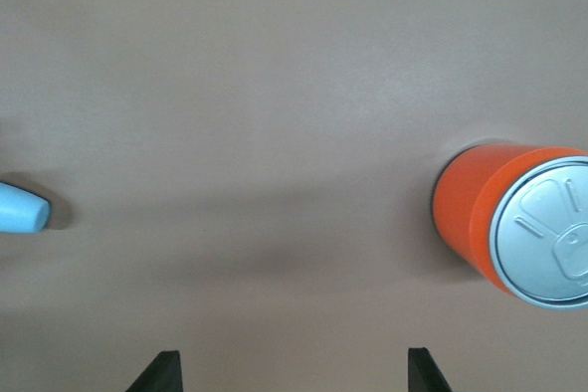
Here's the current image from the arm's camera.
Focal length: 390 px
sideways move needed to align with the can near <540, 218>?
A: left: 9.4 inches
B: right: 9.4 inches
B: right: 9.4 inches
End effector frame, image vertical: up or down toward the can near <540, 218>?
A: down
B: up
B: up
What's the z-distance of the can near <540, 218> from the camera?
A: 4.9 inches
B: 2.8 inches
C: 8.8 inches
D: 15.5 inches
D: 15.5 inches
